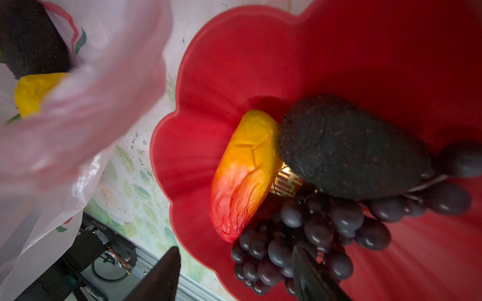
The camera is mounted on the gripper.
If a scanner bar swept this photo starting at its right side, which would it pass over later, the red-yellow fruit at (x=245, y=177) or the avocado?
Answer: the red-yellow fruit
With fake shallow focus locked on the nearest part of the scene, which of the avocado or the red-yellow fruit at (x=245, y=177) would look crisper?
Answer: the avocado
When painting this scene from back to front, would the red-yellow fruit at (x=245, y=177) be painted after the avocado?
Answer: no
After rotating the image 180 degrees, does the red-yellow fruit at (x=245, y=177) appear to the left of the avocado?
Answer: no
